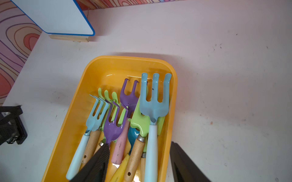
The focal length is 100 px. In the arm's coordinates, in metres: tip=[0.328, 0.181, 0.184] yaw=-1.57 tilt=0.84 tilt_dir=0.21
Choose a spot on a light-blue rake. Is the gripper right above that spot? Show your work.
Light-blue rake: at (154, 100)
Where the gripper would land: (155, 140)
Offset right in the picture ≈ -0.001 m
Offset up in the picture ≈ 0.075 m
Picture right, in the arm's axes = (cos(yaw), sin(yaw)) = (cos(-1.57), sin(-1.57)) = (0.001, -1.000)
Picture up, in the arm's axes = (-sin(yaw), cos(yaw)) = (1.000, 0.001)
Move = offset right × picture right + offset up × picture up = -0.001 × (0.001, -1.000) + 0.075 × (1.000, 0.001) = (0.075, 0.001) m
Target = tip + move = (0.328, 0.181) + (0.075, 0.001) = (0.403, 0.182) m
Length of the move = √(0.075² + 0.001²) = 0.075 m
Lined up (within 0.02 m)? 0.075 ≥ 0.02, so no
